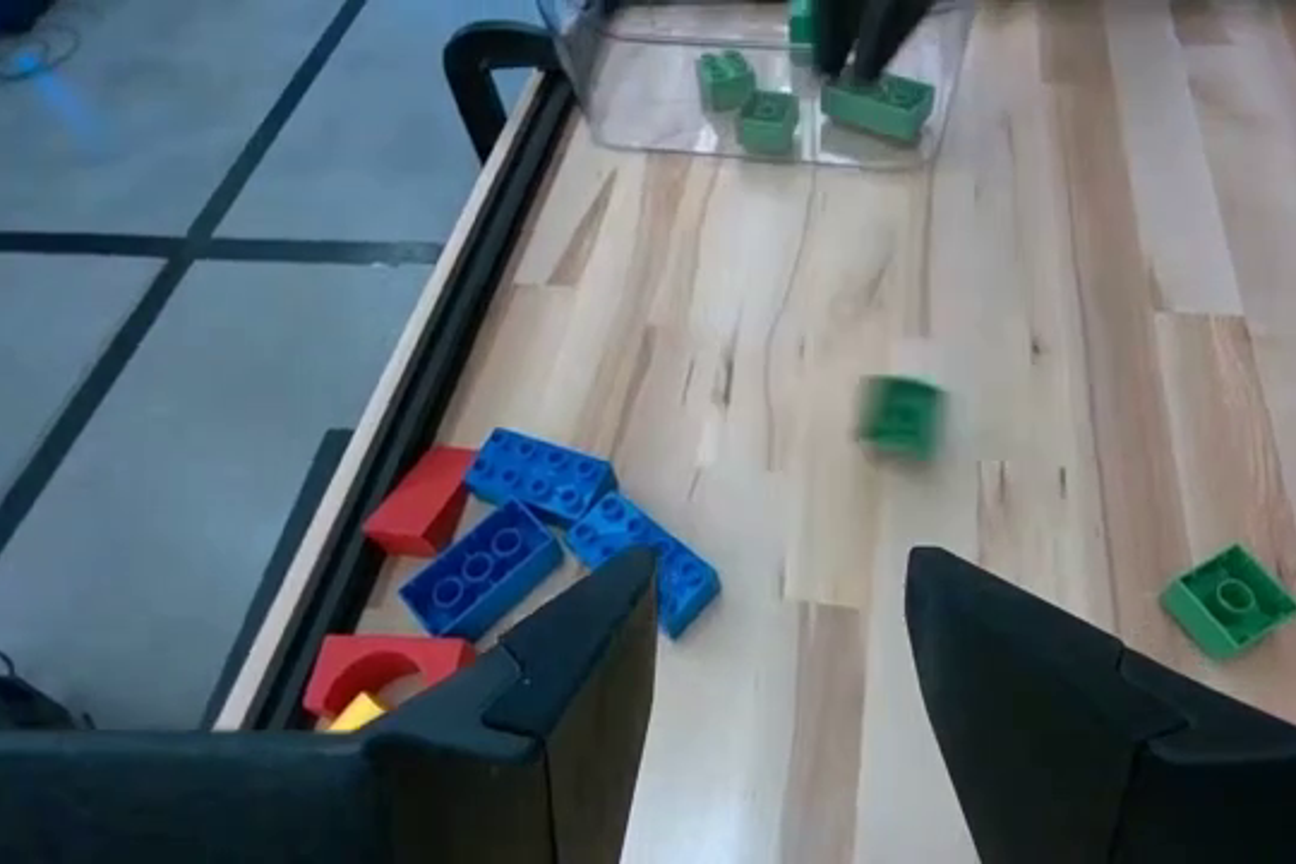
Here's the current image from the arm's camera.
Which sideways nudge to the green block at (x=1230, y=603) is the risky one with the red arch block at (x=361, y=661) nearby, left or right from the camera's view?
left
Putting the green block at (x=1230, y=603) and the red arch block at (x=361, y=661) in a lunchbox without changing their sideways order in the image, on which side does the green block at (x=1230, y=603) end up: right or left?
right
